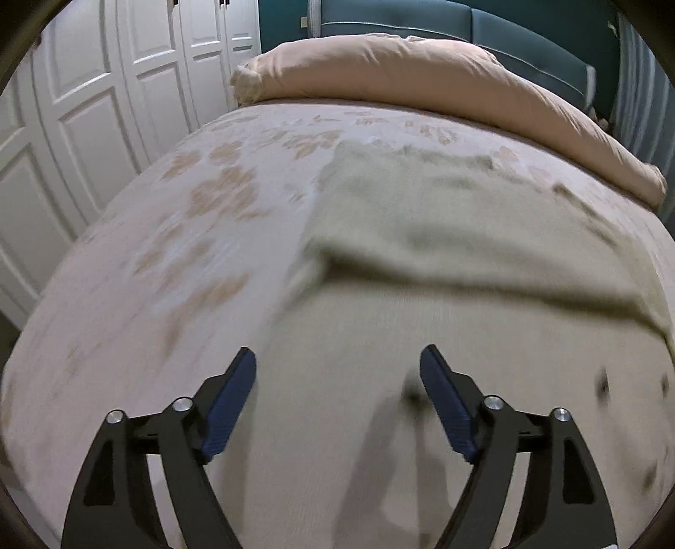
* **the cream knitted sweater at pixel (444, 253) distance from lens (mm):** 184
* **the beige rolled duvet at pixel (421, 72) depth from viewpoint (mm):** 446
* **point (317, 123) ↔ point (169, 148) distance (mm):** 949
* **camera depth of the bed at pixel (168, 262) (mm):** 184
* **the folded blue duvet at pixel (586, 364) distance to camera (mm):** No folded blue duvet in this image
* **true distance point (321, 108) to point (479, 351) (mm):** 547
